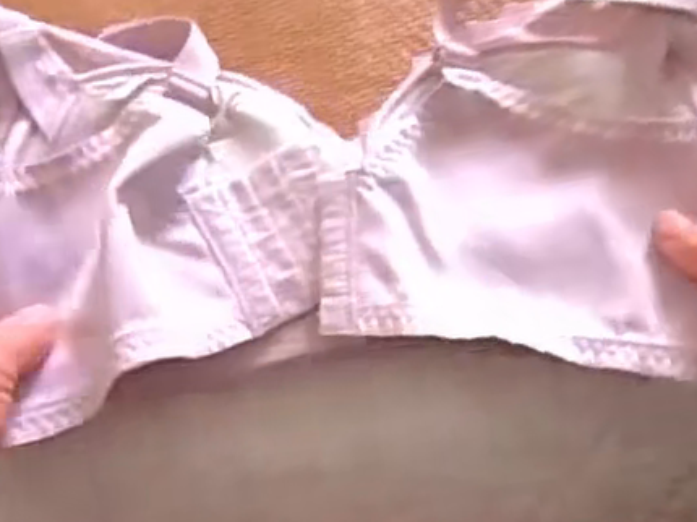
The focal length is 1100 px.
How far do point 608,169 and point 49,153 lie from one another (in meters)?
0.23

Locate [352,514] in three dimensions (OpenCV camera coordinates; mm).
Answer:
(2, 113, 494)

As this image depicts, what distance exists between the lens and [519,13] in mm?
495

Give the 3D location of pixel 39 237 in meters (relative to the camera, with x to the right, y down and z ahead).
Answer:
(-0.123, -0.009, 0.435)

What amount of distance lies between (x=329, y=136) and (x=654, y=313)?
154 mm

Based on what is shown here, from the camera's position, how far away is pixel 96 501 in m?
0.47

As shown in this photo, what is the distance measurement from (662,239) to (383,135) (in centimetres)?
12.0

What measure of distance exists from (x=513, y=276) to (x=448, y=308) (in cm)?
3.2

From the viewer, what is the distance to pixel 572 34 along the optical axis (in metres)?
0.49

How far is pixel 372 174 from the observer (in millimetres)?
454

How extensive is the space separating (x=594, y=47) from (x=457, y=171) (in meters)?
0.08

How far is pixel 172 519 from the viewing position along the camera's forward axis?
18.95 inches

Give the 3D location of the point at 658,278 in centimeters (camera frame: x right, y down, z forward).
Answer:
(12.2, 0.7, 44.1)

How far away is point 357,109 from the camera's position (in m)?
0.50

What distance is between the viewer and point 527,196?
0.46m

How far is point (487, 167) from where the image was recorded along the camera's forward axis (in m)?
0.47

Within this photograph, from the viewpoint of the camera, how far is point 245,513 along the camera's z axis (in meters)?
0.48
